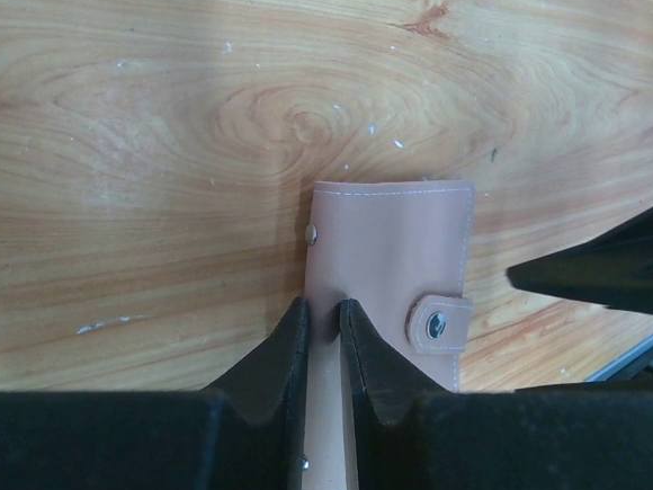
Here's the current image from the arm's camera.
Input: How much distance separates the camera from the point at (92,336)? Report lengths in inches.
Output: Roughly 4.8 in.
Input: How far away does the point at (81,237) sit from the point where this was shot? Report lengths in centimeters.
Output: It's about 11.6 cm away.
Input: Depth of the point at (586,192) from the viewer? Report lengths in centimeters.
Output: It's about 27.1 cm away.
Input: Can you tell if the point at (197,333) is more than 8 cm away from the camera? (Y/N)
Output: Y
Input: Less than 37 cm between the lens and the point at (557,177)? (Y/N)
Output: Y
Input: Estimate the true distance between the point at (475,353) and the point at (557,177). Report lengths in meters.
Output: roughly 0.100 m
